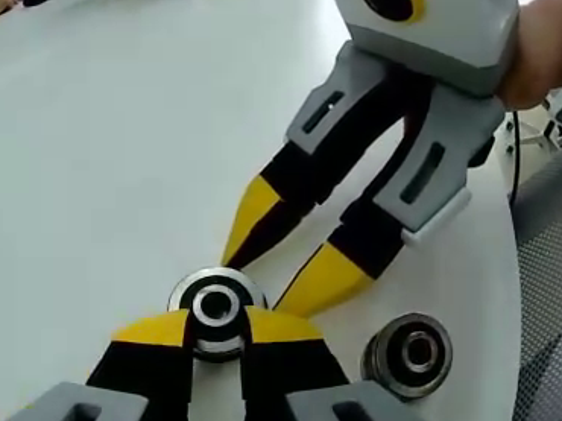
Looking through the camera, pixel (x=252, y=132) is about 237 mm away.
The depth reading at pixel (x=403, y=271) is 174 mm.
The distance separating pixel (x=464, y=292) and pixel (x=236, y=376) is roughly 135 mm.
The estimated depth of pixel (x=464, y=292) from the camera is 167 mm.
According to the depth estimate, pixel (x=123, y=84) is 271 mm from the camera.
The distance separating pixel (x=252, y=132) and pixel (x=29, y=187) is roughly 173 mm.
